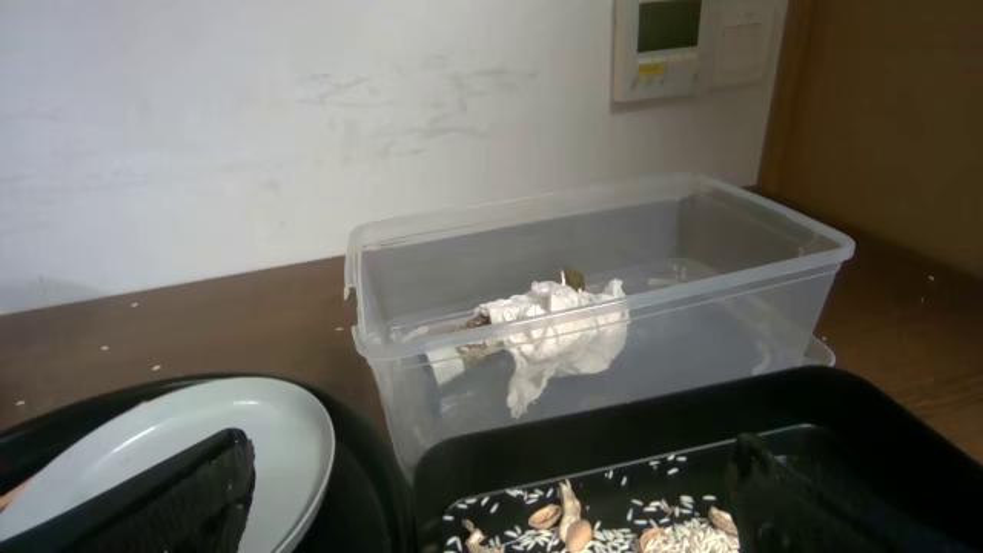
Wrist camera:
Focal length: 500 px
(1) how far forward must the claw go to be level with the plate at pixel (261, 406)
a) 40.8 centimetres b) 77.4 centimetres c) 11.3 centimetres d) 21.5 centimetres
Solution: d)
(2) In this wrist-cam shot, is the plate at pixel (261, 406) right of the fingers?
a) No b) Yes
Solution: a)
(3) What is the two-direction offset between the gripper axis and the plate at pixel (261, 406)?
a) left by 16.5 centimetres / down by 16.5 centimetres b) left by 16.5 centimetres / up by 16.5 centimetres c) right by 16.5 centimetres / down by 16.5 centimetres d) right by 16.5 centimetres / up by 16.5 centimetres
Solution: a)
